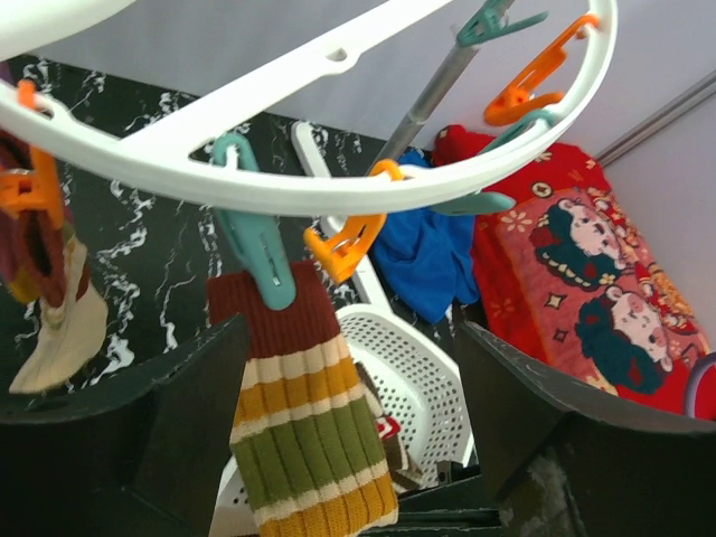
the patterned sock @ [307, 448] side relative to gripper (left/right): Left
